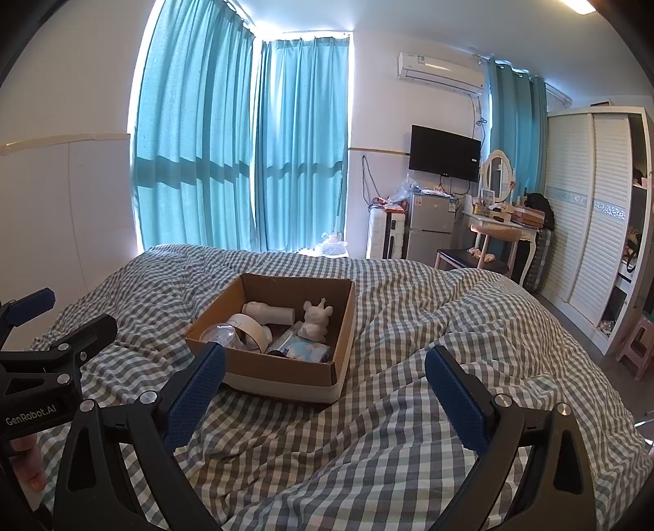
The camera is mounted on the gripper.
Input: In this photo, does point (320,161) lie less than 4.5 m from the point the shot was taken from?
Output: yep
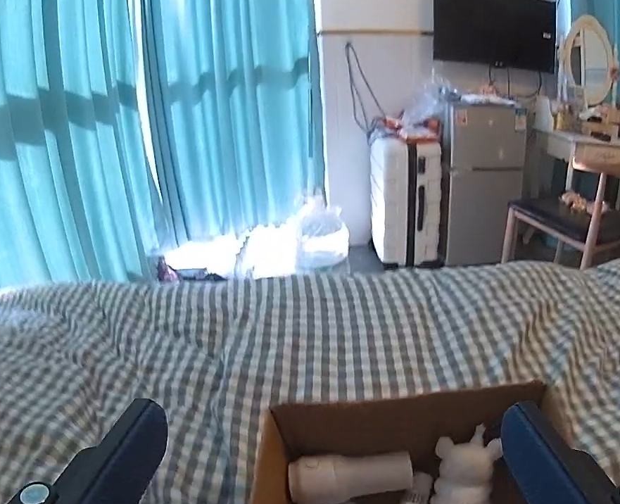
Input: In this photo, does point (218,447) lie less than 0.2 m from the point the shot was taken from?
Output: nope
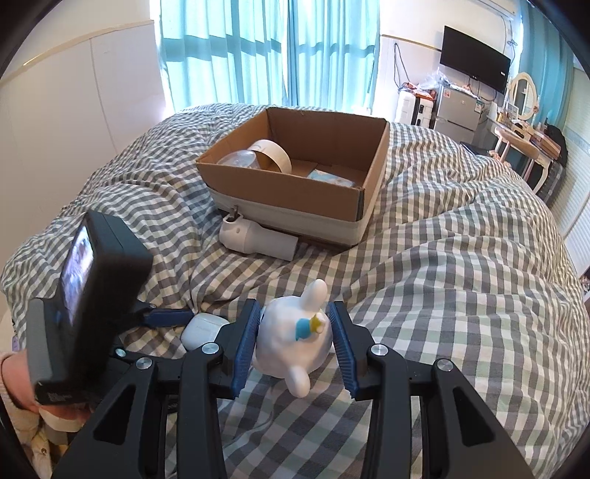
Input: In this photo, does point (235,133) lie less than 0.5 m from the point the shot was taken from?
Output: yep
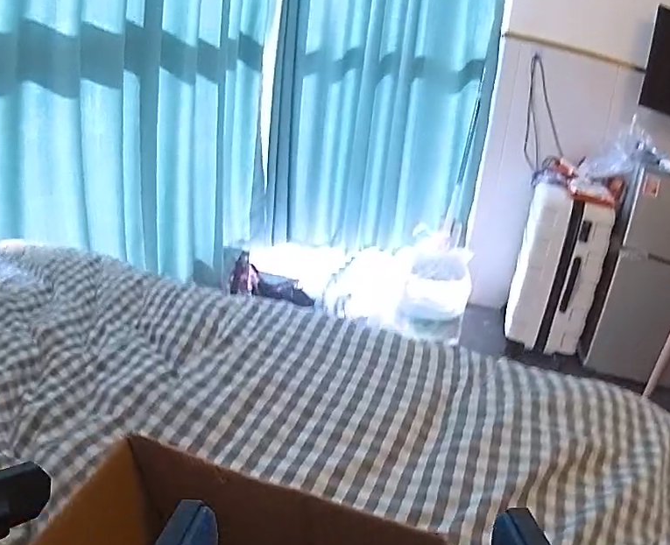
Input: In this photo, does point (40,95) lie less than 2 m from the point the shot was taken from?
Output: yep
